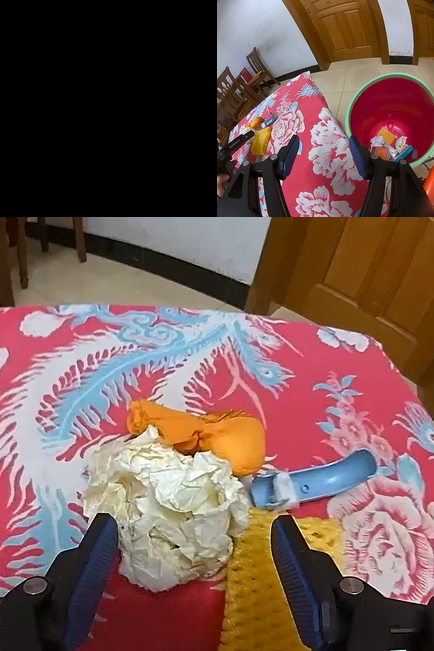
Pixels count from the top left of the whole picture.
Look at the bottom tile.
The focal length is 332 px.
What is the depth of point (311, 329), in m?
0.306
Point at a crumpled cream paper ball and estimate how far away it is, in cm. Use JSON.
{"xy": [170, 511], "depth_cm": 11.7}
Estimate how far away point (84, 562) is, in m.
0.087
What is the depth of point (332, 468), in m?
0.176
